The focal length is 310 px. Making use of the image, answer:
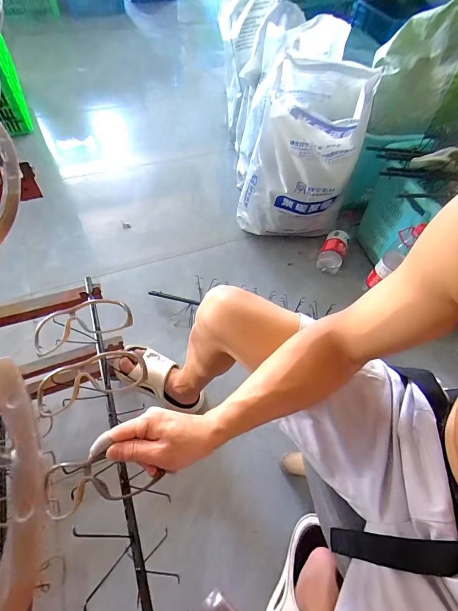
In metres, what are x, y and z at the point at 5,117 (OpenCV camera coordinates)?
(-1.072, -0.903, 1.505)

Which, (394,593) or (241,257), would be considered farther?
(241,257)

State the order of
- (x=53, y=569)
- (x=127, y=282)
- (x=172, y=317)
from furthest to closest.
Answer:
(x=127, y=282) > (x=172, y=317) > (x=53, y=569)

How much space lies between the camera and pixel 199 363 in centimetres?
60.0

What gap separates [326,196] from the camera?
0.975 m

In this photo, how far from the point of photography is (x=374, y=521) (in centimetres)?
41.4

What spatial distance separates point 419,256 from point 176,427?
315 millimetres

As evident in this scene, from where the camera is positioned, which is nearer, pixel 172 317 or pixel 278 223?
pixel 172 317

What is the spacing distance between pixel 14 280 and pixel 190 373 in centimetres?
71.0

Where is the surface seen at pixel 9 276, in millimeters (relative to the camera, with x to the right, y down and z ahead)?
(-688, -92, 983)

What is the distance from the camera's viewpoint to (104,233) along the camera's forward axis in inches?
45.37

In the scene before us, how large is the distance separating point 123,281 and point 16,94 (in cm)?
119.1

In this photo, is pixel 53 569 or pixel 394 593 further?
pixel 53 569

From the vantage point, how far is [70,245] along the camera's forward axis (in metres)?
1.091

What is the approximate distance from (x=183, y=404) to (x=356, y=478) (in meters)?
0.468

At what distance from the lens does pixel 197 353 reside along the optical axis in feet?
1.915

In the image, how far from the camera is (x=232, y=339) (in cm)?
45.4

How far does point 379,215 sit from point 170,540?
42.48 inches

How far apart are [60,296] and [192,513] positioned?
54.8 centimetres

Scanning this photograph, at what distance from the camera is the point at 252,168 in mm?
1012

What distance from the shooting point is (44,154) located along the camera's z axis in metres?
1.489

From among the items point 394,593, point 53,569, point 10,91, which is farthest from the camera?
point 10,91

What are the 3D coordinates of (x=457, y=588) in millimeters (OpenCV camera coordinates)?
(234, 290, 322)
